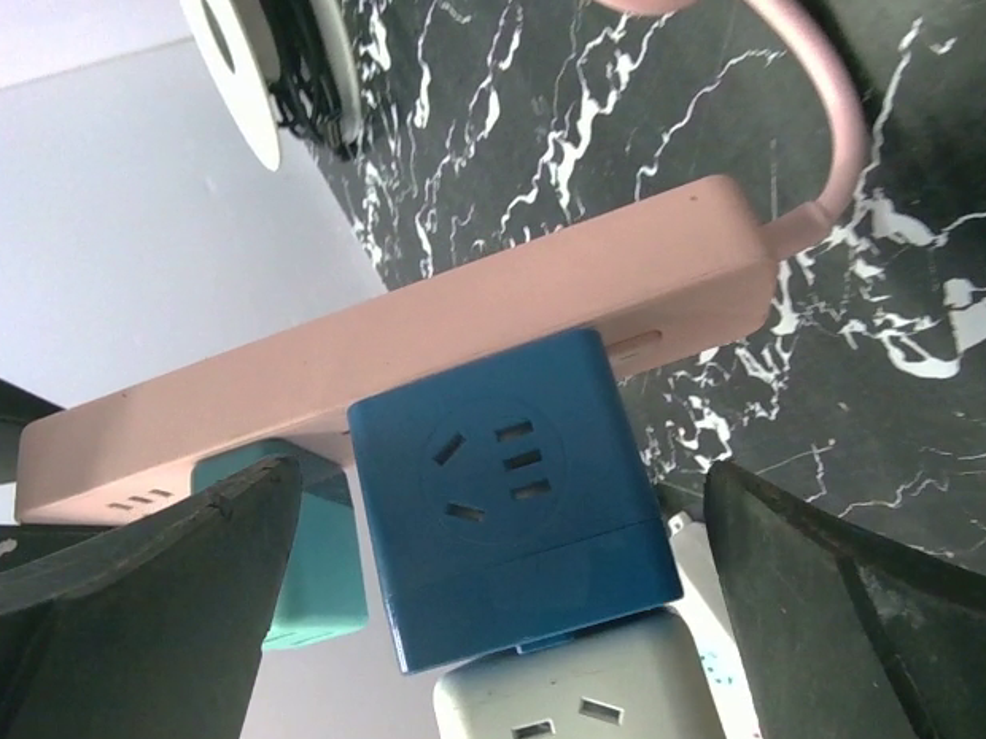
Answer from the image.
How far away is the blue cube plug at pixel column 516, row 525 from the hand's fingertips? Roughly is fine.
18 mm.
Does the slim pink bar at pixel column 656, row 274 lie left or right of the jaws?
Right.
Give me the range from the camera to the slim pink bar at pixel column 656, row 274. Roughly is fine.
148 mm.
